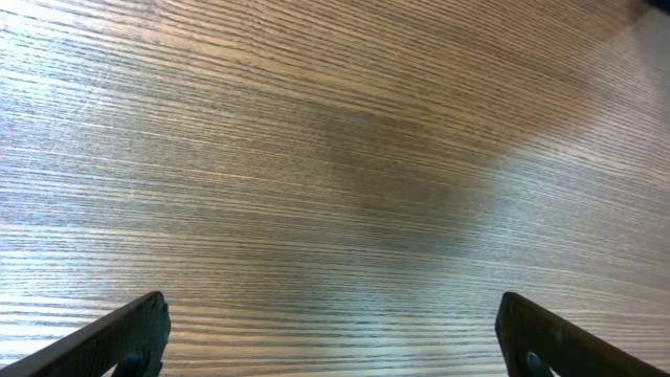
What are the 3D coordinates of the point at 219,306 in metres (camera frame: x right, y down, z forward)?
(-0.065, 0.065, 0.189)

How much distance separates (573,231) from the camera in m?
0.267

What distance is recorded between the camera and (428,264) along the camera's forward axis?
0.229 metres

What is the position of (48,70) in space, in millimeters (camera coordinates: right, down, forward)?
(-123, -51, 144)

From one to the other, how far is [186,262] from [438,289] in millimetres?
163

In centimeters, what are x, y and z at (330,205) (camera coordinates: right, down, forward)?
(-0.3, 1.0, 19.8)

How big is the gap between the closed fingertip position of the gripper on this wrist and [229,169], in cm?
10.7

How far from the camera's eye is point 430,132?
0.208 m

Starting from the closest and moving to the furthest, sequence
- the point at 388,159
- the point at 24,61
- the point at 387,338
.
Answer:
the point at 24,61, the point at 388,159, the point at 387,338

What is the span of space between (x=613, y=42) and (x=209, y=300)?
1.045 ft

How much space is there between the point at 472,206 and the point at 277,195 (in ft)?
0.433

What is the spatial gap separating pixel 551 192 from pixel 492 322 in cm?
10.8

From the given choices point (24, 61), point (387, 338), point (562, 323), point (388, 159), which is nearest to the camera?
point (562, 323)

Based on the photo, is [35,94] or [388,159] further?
[388,159]

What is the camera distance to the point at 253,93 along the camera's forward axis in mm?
172

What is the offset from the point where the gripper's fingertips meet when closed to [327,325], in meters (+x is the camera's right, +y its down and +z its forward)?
(-0.005, 0.052, 0.119)

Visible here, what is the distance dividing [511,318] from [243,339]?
15.9 cm

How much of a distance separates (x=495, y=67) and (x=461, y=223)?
10.3 centimetres

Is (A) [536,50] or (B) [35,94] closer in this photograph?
(B) [35,94]

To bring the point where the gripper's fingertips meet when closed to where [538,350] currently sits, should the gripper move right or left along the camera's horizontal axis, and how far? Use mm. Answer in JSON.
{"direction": "right", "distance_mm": 47}

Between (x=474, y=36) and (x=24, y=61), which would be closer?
(x=24, y=61)

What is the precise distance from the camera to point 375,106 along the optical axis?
0.634 ft

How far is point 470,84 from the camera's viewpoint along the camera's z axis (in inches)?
8.26

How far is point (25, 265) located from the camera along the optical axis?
0.156 meters

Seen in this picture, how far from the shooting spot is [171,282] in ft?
0.586

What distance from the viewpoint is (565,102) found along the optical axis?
237 mm

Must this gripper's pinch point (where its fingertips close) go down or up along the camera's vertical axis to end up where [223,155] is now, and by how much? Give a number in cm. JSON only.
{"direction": "up", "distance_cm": 5.1}
